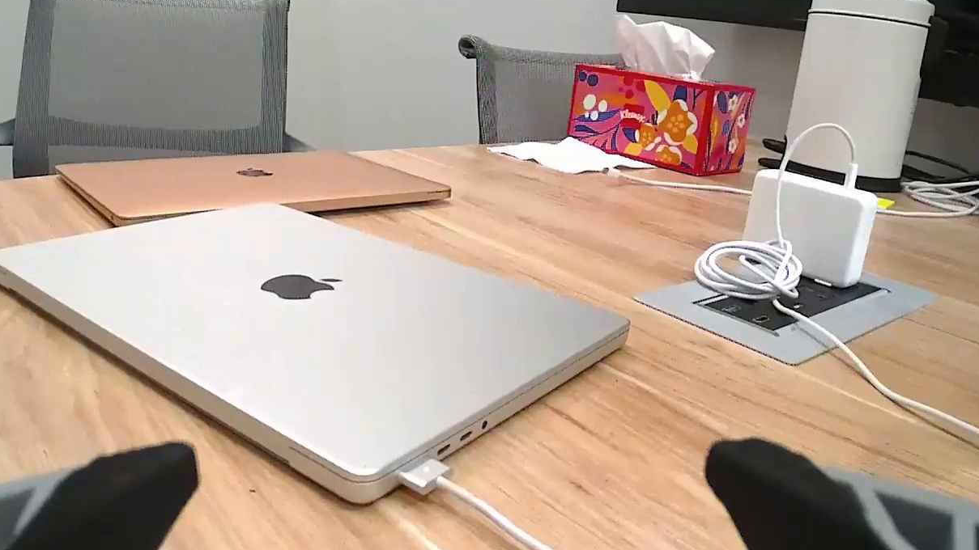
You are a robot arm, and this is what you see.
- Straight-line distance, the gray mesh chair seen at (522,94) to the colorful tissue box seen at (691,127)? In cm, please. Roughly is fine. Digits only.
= 29
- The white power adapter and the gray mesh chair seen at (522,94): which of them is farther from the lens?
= gray mesh chair
